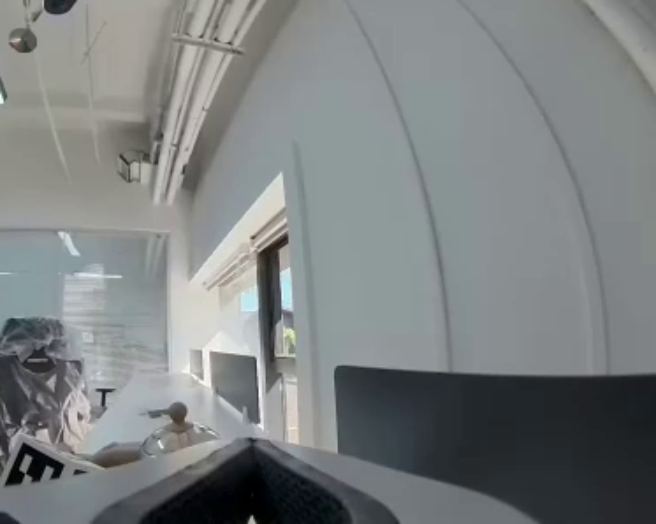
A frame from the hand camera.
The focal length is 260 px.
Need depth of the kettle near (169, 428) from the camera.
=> The kettle near (169, 428) sits about 23.0 cm away.
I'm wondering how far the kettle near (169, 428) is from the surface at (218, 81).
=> Looks like 206.0 cm.
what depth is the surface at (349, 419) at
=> Roughly 41.6 cm.
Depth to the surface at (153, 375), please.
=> The camera is 199.8 cm from the surface at (153, 375).
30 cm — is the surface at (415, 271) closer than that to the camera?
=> no
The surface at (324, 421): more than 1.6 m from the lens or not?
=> no
